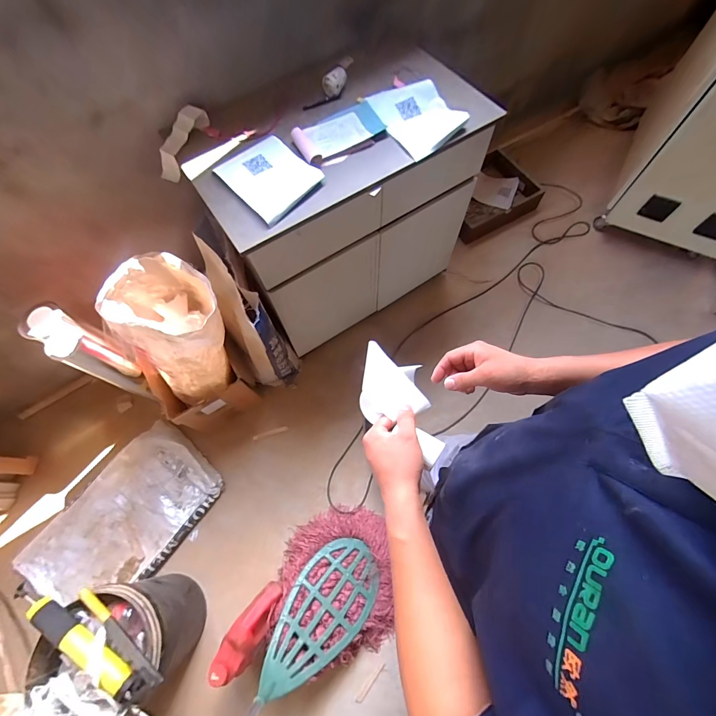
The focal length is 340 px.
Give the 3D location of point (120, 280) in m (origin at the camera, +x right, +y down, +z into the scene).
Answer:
(-0.765, -0.251, 1.111)

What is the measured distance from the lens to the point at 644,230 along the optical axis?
1.81 metres

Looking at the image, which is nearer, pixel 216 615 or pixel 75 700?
pixel 75 700

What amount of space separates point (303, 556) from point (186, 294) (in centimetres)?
109.2

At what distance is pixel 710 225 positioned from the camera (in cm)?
165.2

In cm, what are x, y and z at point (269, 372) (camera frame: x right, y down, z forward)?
(-37.2, 6.2, 145.7)

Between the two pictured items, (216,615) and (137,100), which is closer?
(137,100)

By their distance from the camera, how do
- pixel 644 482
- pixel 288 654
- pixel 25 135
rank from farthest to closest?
1. pixel 288 654
2. pixel 25 135
3. pixel 644 482

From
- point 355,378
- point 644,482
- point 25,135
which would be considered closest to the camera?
point 644,482

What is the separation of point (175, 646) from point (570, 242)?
257.6 centimetres

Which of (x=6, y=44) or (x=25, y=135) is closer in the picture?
(x=6, y=44)

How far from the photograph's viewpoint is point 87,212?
113.2 cm

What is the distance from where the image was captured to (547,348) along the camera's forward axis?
5.999ft

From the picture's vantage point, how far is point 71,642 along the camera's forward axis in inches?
35.43

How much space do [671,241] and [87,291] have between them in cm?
279.2

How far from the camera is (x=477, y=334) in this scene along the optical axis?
186.6 centimetres

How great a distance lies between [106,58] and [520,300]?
6.144 feet

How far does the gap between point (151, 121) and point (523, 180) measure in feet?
6.48

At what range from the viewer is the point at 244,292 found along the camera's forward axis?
3.350ft

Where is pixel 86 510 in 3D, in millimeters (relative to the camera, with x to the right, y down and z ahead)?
(-1121, 630, 1423)

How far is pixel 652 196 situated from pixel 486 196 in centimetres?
82.6

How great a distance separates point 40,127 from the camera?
94.0 centimetres

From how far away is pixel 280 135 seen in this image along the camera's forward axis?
106.3cm
